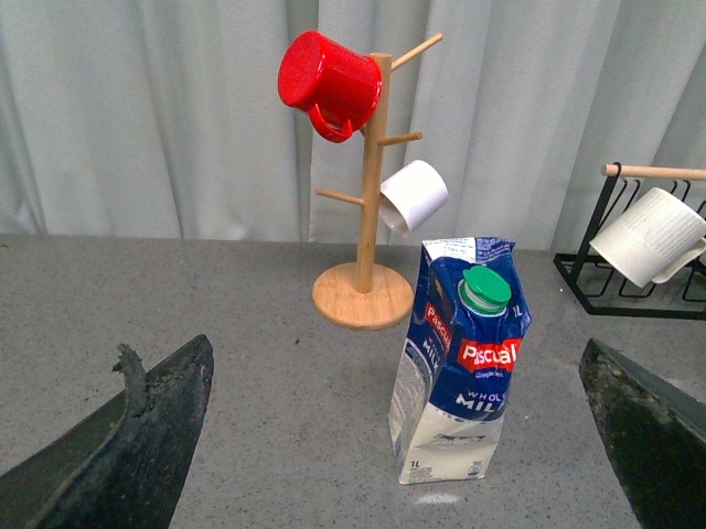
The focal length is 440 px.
Looking at the image, how far left or right of the fingertips is the red mug? A rough figure will do.

29mm left.

Using the camera on my hand, how far up or down is the red mug from where I point? A rough figure will do.

20mm up.

How far is the red mug beyond where the jaws currently end, along the gripper axis? A rough figure will do.

Roughly 322mm.

